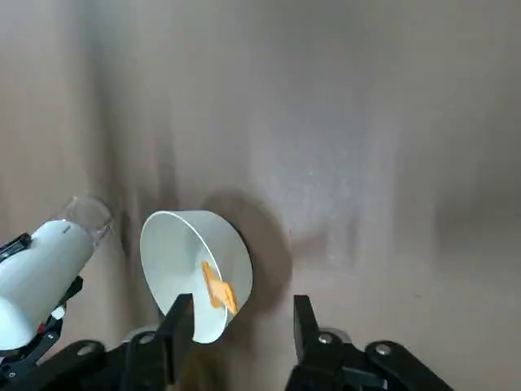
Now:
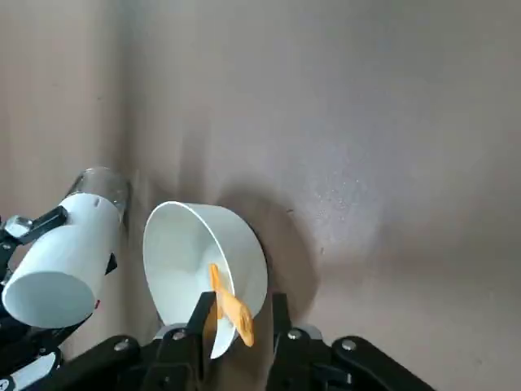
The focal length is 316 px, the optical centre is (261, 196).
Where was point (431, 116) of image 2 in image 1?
[352, 110]
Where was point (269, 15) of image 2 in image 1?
[219, 43]
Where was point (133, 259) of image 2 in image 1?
[133, 273]
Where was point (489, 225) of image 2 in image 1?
[407, 188]
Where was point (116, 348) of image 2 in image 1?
on the gripper
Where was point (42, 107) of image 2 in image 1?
[27, 145]
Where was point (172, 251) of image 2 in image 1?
[167, 256]
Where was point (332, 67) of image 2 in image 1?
[274, 80]
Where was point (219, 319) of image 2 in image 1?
[216, 308]
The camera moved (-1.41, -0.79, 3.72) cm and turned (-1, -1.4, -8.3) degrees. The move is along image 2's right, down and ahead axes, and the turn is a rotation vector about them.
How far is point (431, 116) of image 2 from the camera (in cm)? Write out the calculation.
In image 1: (352, 110)
Lens distortion: small
Corrected for the turn = (352, 110) rotated by (1, 1.4, 8.3) degrees = (373, 118)
Shift in x = 373 - 431 = -58 px
Pixels from centre = 373 - 261 = 112 px
Depth = (focal length × move right - pixels from centre × move ahead) / shift = (316 × (-1.41) - 112 × 3.72) / (-58) = (-445.56 - 416.64) / (-58) = -862.2 / (-58) = 14.9 cm
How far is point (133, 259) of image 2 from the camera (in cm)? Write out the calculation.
In image 1: (133, 273)
Lens distortion: small
Corrected for the turn = (133, 273) rotated by (1, 1.4, 8.3) degrees = (133, 248)
Shift in y = 248 - 259 = -11 px
Pixels from centre = 248 - 196 = 52 px
Depth = (focal length × move down - pixels from centre × move ahead) / shift = (316 × (-0.79) - 52 × 3.72) / (-11) = (-249.64 - 193.44) / (-11) = -443.08 / (-11) = 40.3 cm
